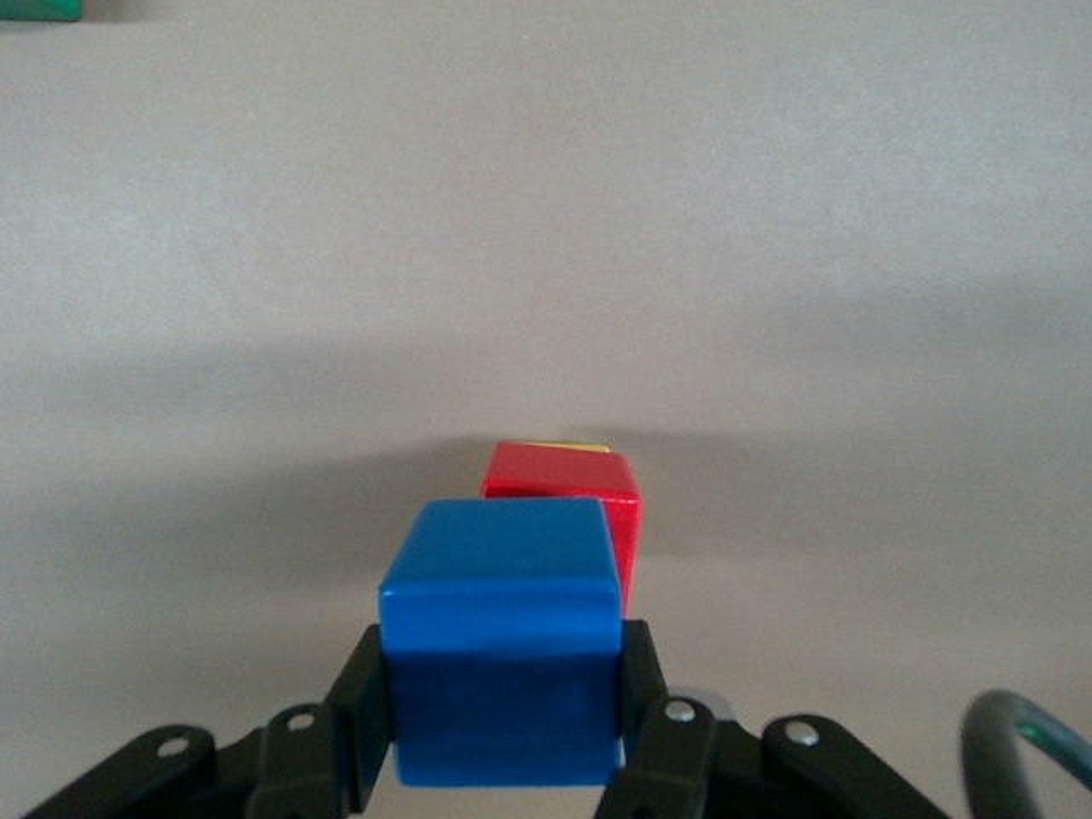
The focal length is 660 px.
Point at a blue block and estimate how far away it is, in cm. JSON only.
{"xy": [499, 592], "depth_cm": 13.2}
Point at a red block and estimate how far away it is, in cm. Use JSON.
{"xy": [524, 470], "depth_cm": 21.5}
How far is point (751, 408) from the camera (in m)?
0.29
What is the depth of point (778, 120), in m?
0.27
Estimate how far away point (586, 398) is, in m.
0.29
